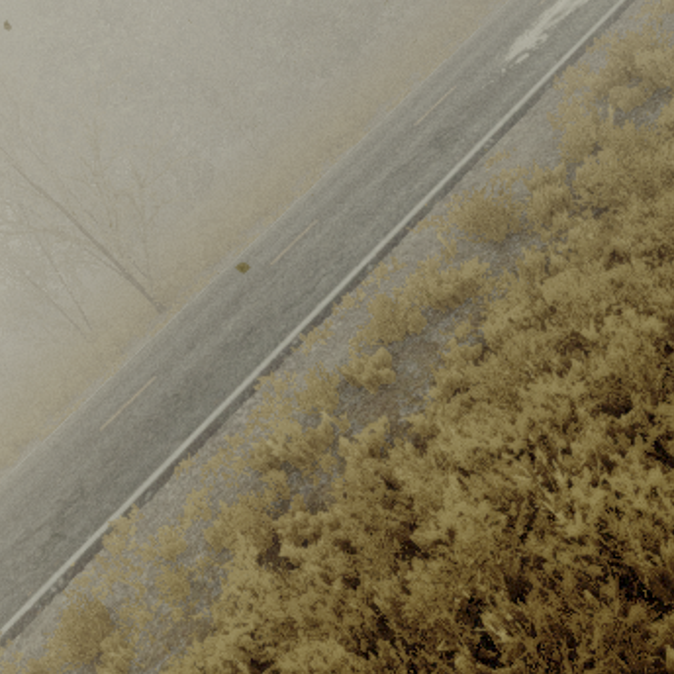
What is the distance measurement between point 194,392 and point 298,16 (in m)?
26.1

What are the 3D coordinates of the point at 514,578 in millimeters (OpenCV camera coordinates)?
(1192, 1668, 4341)

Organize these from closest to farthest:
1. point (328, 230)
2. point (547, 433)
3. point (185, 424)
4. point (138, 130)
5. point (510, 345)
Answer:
1. point (547, 433)
2. point (510, 345)
3. point (185, 424)
4. point (328, 230)
5. point (138, 130)

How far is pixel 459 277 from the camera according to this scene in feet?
25.2

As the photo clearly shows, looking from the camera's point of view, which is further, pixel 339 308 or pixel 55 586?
pixel 339 308

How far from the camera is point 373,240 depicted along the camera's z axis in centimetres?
1105

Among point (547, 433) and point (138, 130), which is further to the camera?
point (138, 130)

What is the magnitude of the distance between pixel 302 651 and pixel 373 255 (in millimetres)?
7253

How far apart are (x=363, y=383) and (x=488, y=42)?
44.5 feet

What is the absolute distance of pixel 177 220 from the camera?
102 ft

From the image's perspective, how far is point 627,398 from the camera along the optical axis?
5093mm

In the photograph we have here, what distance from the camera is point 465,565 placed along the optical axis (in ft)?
14.1

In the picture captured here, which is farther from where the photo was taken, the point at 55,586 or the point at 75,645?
the point at 55,586

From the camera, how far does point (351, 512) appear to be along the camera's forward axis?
5.45 meters

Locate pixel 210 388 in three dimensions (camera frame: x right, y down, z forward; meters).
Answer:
(-2.12, 0.88, 10.16)

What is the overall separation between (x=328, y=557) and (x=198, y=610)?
1614 millimetres

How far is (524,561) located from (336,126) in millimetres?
19011

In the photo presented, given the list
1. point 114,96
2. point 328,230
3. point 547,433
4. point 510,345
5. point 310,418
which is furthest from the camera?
point 114,96

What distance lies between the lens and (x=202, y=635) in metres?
5.78

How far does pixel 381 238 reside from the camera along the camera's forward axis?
10.9 meters

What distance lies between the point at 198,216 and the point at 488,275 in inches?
886

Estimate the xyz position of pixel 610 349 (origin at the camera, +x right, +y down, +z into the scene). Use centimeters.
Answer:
(207, 12, 505)

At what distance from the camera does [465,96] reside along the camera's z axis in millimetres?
14428
